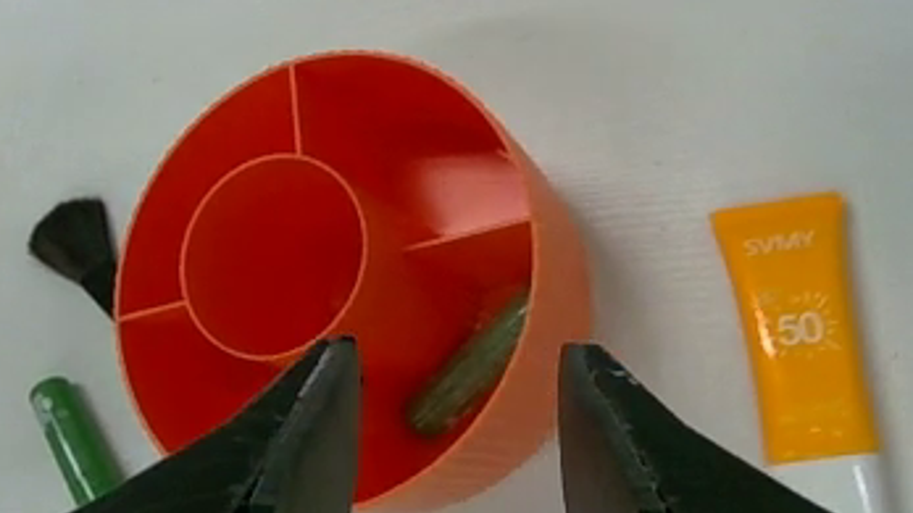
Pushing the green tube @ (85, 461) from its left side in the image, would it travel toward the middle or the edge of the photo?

the middle

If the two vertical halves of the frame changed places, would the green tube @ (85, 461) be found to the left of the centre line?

no

